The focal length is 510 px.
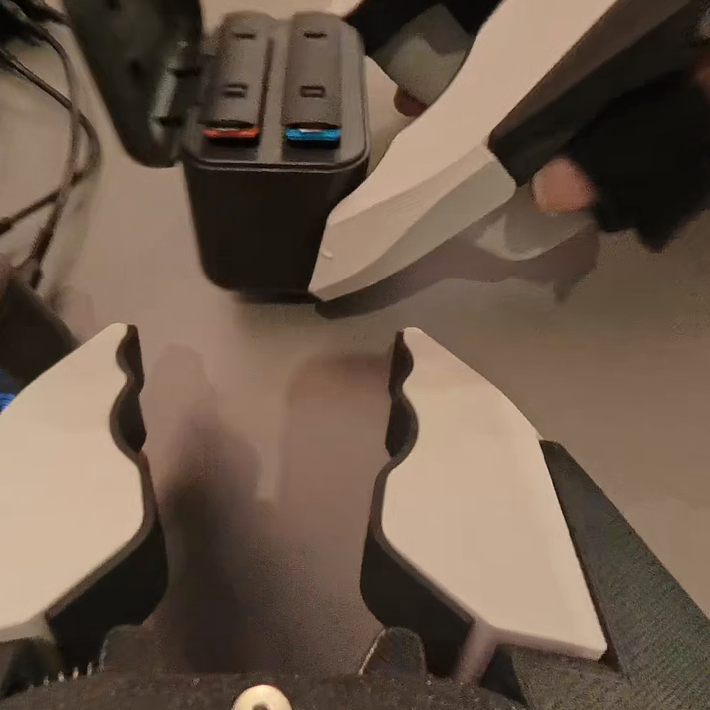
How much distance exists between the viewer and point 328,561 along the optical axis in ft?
0.467

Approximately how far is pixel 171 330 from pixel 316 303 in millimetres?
51

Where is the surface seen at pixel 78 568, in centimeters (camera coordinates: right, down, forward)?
(-3.6, 2.8, 6.1)

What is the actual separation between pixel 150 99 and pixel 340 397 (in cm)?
9.7

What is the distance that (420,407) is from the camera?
3.95 inches

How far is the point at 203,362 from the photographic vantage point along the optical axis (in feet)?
0.548

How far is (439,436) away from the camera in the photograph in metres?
0.094

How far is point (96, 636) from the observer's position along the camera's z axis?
0.202 ft

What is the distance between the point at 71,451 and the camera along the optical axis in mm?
78

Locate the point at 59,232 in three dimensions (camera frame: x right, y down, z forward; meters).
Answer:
(-0.119, -0.049, 0.190)

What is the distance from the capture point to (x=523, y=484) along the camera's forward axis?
0.283ft

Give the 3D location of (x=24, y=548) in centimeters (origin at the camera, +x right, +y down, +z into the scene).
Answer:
(-4.4, 2.6, 6.2)

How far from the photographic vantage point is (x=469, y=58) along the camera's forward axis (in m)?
0.119

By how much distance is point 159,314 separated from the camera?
0.574 feet
